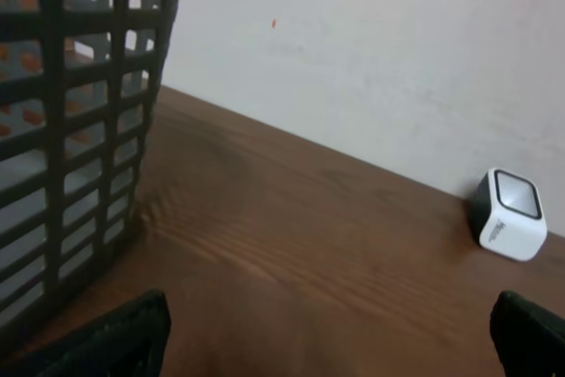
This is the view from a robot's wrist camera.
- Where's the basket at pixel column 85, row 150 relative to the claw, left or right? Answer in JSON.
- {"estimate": "left"}
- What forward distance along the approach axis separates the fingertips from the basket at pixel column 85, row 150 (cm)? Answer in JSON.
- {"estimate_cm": 9.6}
